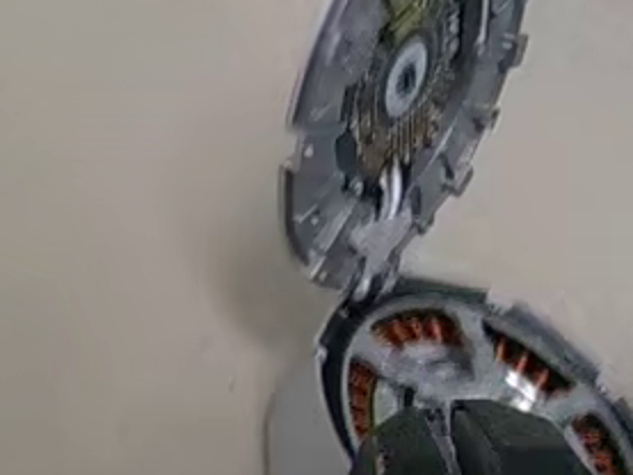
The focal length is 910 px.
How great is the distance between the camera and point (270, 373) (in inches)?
7.78

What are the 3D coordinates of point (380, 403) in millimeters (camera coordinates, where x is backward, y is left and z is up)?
(-179, -13, -33)

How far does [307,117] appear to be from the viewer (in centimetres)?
15.1

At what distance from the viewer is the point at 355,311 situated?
0.623 ft

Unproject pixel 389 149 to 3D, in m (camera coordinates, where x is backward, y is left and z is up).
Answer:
(-0.190, -0.015, 0.018)

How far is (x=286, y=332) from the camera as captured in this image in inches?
8.26

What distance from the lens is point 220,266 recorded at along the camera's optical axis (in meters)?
0.212

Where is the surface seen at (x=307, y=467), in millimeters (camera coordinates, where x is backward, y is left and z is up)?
(-171, 2, -44)

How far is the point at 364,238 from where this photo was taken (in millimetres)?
189

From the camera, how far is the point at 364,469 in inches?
3.13

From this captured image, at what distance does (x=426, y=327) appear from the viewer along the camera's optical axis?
19.6 centimetres

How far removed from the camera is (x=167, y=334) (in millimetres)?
189
